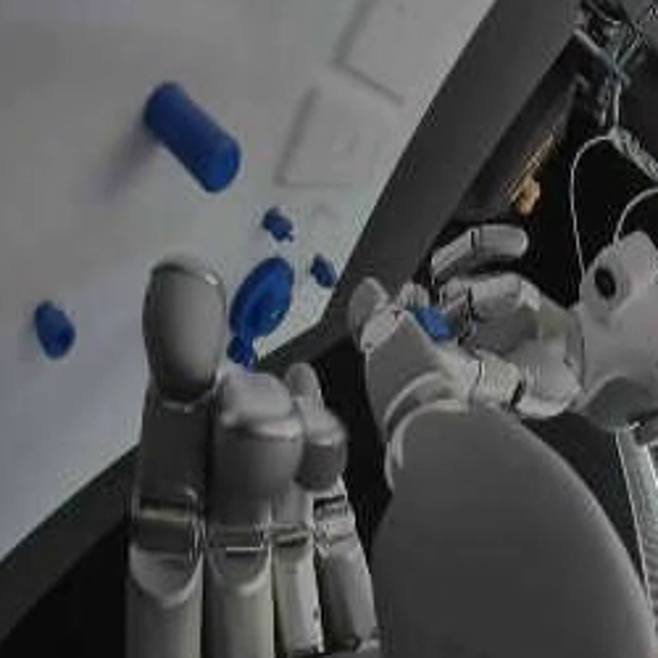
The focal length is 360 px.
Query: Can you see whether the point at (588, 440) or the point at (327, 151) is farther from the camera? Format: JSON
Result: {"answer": "point at (588, 440)"}
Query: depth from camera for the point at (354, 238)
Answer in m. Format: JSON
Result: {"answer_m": 0.372}
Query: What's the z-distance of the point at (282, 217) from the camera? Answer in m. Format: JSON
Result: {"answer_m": 0.225}
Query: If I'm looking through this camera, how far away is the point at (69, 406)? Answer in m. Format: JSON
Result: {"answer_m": 0.160}
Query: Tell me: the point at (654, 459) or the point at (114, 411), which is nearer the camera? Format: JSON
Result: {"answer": "point at (114, 411)"}
